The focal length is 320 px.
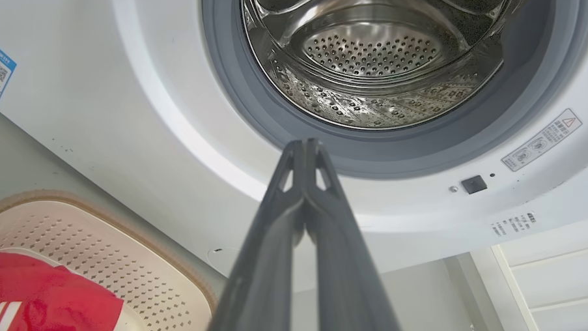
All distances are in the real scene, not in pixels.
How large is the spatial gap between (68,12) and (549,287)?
2.53 m

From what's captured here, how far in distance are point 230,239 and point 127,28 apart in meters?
0.33

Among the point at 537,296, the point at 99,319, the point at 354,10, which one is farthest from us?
the point at 537,296

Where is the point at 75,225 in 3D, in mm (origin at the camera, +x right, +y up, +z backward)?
(-249, -68, -382)

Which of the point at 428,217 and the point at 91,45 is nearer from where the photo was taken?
the point at 91,45

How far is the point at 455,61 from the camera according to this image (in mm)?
645

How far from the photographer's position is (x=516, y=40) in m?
0.30

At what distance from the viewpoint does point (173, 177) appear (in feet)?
1.45

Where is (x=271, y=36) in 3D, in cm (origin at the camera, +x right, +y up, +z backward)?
(-5.1, 28.4, -68.8)

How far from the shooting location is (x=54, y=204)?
1.166 feet

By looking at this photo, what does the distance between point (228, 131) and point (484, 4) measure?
546mm

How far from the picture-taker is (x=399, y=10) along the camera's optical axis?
60.2 cm

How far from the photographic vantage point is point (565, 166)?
1.024ft

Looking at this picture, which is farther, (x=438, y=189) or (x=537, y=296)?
(x=537, y=296)

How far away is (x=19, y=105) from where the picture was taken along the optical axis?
417 millimetres

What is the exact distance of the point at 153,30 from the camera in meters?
0.32

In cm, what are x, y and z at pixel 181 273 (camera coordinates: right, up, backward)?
(-14.1, -13.5, -42.6)

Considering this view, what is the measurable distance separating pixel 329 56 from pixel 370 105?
145mm

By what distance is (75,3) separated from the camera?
296 mm

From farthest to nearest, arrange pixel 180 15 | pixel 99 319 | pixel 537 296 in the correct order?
pixel 537 296
pixel 99 319
pixel 180 15

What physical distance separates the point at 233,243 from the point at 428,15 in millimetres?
559

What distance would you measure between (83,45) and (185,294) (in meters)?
0.32

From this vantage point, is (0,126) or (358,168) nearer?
(358,168)
